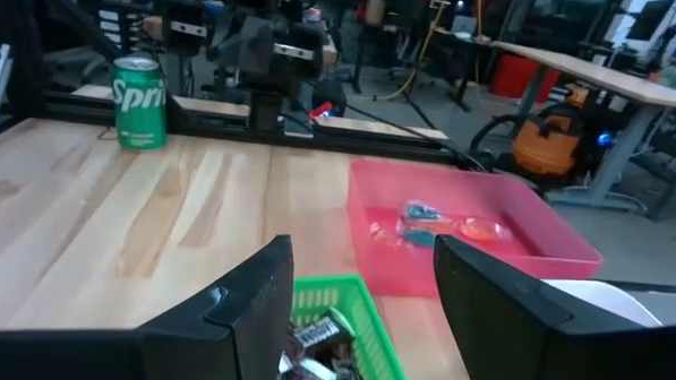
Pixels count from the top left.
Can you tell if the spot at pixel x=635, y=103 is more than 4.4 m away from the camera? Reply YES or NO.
NO
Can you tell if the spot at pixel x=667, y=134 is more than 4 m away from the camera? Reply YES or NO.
NO
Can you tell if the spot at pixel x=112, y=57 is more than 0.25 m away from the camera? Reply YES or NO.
YES
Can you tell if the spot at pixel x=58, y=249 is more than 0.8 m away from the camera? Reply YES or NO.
NO
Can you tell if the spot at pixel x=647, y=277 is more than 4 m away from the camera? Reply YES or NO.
NO
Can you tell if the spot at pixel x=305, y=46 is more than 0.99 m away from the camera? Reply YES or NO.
NO
